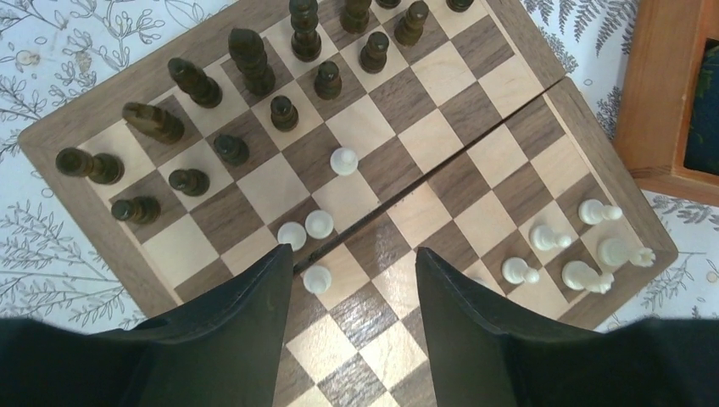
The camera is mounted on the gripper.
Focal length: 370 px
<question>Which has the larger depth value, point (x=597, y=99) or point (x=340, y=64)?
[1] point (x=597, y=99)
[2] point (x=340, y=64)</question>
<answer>1</answer>
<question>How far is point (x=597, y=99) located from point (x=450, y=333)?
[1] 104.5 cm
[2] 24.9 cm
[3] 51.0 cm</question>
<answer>2</answer>
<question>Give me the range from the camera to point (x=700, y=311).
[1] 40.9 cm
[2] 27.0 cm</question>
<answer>2</answer>
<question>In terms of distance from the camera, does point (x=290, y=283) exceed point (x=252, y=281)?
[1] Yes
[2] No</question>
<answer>1</answer>
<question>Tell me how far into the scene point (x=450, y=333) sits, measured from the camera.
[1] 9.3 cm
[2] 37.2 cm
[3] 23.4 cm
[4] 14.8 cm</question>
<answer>1</answer>
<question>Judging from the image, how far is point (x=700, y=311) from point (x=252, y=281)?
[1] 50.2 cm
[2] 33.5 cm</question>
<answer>2</answer>
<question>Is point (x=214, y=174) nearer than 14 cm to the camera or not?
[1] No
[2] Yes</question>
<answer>1</answer>
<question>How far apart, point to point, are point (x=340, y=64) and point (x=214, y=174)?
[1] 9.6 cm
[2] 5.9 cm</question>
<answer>1</answer>
